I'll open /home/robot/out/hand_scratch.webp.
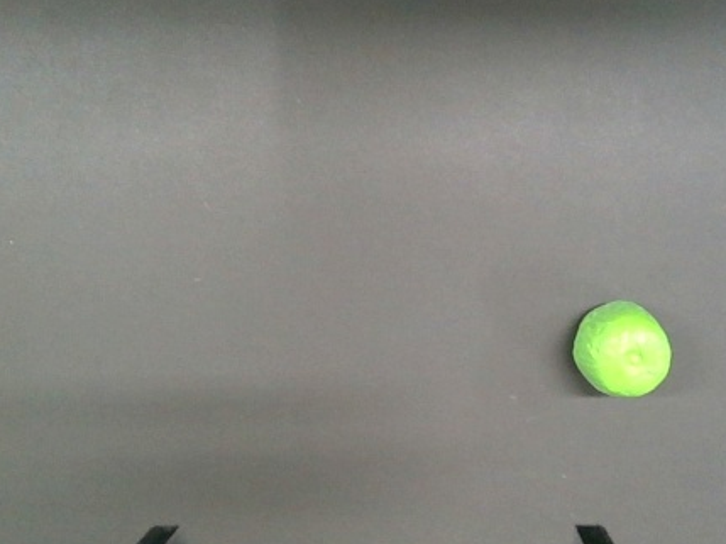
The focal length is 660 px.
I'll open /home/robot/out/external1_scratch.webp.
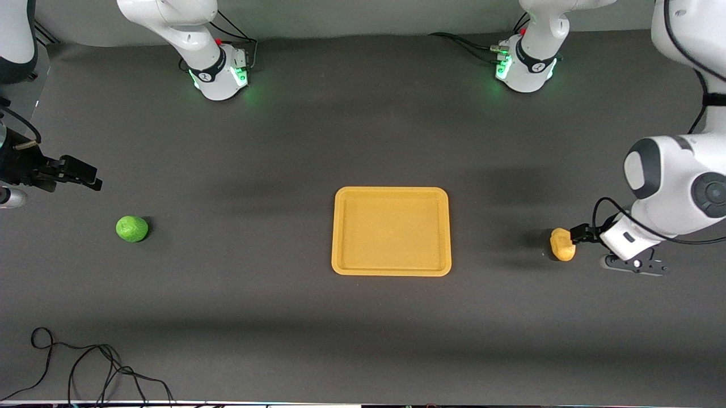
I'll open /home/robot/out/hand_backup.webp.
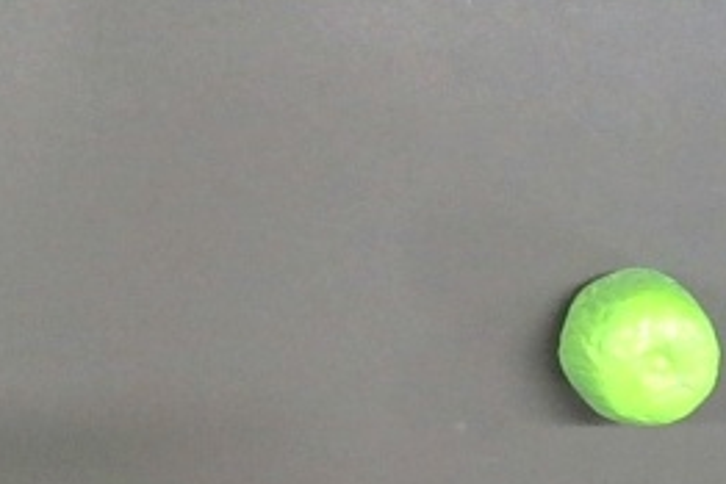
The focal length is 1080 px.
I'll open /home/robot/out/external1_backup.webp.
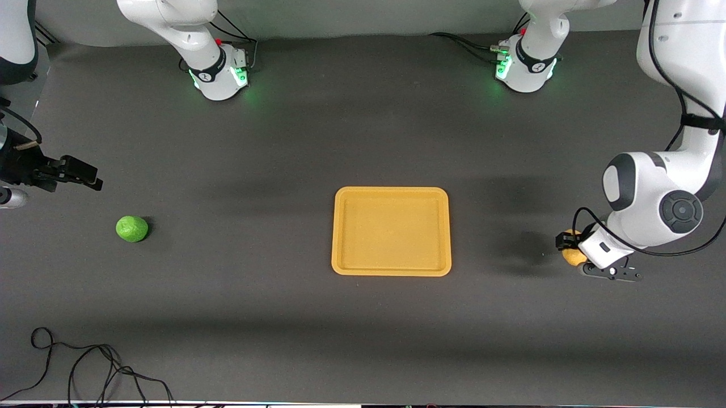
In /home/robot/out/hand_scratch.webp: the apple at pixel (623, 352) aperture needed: 3.1 in
